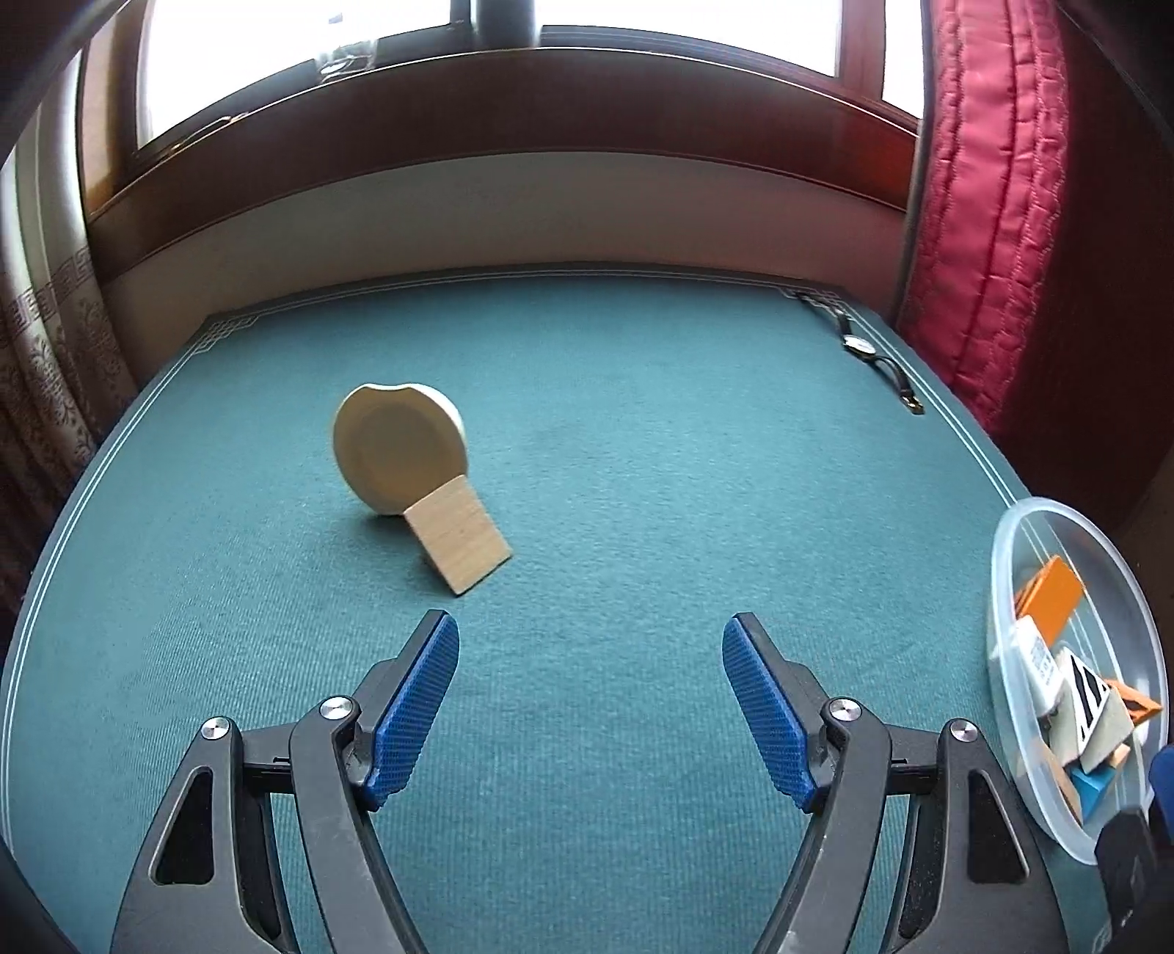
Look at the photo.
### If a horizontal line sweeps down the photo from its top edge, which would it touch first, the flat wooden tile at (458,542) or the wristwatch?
The wristwatch.

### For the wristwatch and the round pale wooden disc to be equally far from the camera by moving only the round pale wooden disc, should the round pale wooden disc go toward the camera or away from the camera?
Away from the camera.

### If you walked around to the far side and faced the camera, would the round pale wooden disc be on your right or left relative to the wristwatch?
Right.

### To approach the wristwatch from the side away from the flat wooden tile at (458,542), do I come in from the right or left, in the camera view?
Right.

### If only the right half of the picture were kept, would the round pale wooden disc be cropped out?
Yes.

